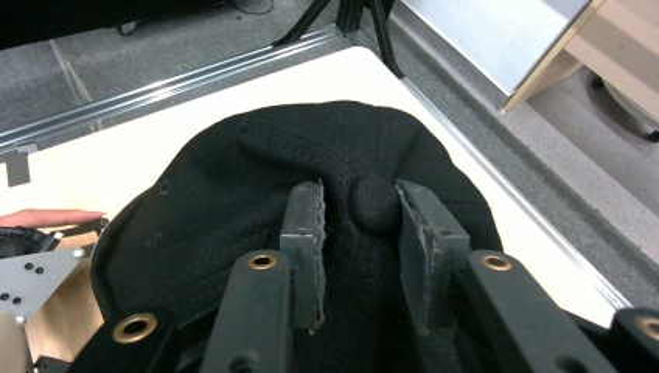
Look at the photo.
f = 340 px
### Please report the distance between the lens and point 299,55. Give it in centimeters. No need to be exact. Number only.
146

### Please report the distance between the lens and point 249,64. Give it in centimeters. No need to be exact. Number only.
138

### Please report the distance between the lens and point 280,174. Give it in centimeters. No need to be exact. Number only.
12

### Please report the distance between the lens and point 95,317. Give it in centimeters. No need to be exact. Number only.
33

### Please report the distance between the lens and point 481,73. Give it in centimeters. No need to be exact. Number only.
147

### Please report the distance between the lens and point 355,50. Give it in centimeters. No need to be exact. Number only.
59

